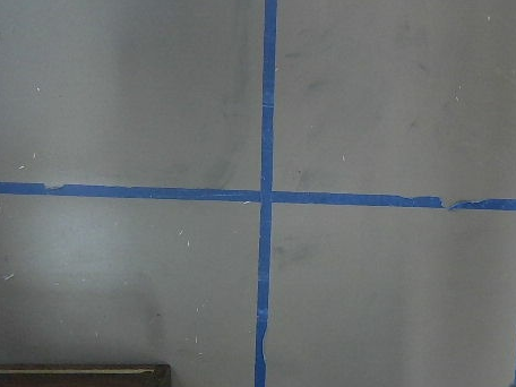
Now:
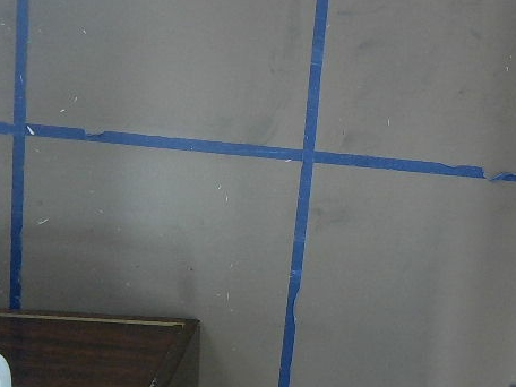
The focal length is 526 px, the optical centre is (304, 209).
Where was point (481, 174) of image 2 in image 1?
[439, 204]
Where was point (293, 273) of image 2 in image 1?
[260, 312]
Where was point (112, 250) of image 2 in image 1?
[79, 301]
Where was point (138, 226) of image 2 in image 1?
[103, 276]
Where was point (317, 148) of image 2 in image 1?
[274, 189]
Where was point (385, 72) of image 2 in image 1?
[336, 111]
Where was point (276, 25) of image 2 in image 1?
[226, 71]
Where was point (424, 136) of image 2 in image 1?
[380, 170]
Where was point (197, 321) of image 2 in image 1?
[167, 366]
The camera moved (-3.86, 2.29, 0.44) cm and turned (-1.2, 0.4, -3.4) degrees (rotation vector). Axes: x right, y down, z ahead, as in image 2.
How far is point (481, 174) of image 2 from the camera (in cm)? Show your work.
Match in image 1: (439, 204)
Lens distortion: small
With the camera's turn undone = (439, 204) rotated by (1.2, -0.4, 3.4) degrees = (436, 201)
Disparity in x = 436 - 481 = -45 px
Pixels from centre = 436 - 304 = 132 px
Depth = (focal length × move right - pixels from centre × move ahead) / disparity = (526 × (-3.86) - 132 × 0.44) / (-45) = (-2030.36 - 58.08) / (-45) = -2088.44 / (-45) = 46.4 cm
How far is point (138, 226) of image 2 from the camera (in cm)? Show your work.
Match in image 1: (103, 276)
Lens distortion: small
With the camera's turn undone = (103, 276) rotated by (1.2, -0.4, 3.4) degrees = (96, 253)
Disparity in x = 96 - 138 = -42 px
Pixels from centre = 96 - 304 = -208 px
Depth = (focal length × move right - pixels from centre × move ahead) / disparity = (526 × (-3.86) - (-208) × 0.44) / (-42) = (-2030.36 - (-91.52)) / (-42) = -1938.84 / (-42) = 46.2 cm
